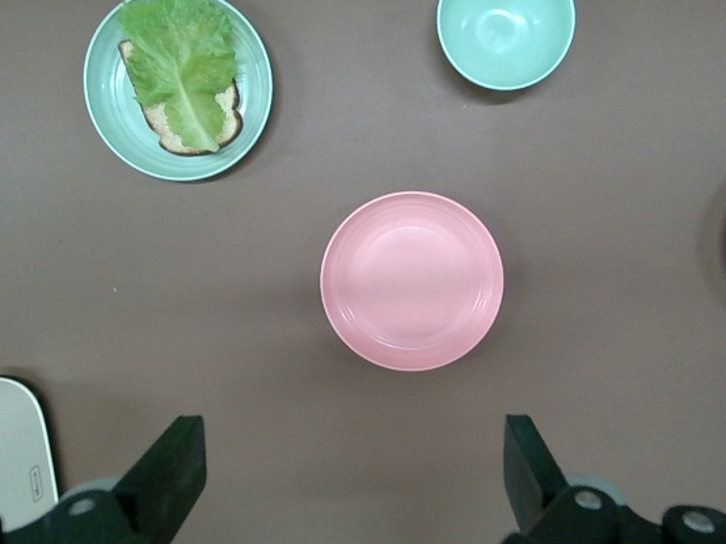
left/right shift for the pink plate located at x=412, y=274: Right: 0.036 m
the pink plate located at x=412, y=274 approach depth from the jaw tips: 0.404 m
